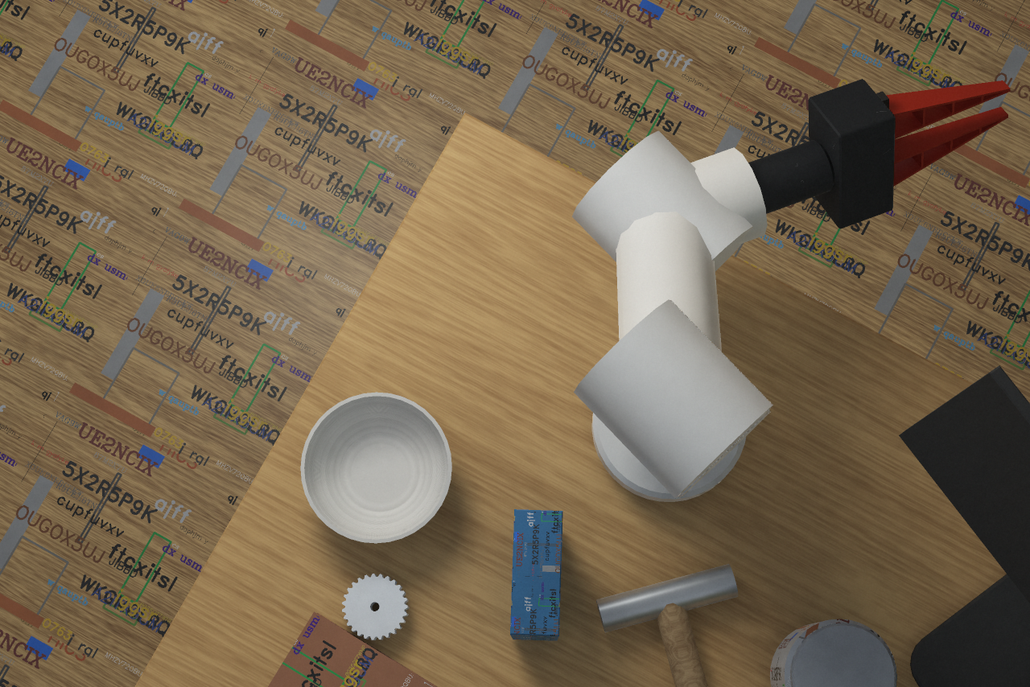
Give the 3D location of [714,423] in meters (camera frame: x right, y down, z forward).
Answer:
(0.134, 0.054, 1.382)

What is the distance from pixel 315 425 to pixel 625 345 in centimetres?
34.3

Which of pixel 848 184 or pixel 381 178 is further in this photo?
pixel 381 178

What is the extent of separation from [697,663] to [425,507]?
0.25 metres

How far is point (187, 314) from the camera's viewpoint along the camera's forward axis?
7.724 ft

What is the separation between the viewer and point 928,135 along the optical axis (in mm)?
1615

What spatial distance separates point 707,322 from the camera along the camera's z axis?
144.9 centimetres

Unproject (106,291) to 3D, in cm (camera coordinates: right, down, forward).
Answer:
(-47.0, -6.0, 236.0)

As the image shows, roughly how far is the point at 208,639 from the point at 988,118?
747 mm

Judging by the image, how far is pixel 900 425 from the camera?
167.1 centimetres

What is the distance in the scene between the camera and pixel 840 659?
151.9 centimetres

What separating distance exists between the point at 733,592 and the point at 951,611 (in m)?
0.18

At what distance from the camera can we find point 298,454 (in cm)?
167.3

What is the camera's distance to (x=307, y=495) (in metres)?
1.62

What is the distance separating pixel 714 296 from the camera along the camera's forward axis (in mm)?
1481

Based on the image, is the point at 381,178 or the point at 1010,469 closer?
the point at 1010,469

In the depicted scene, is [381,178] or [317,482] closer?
[317,482]
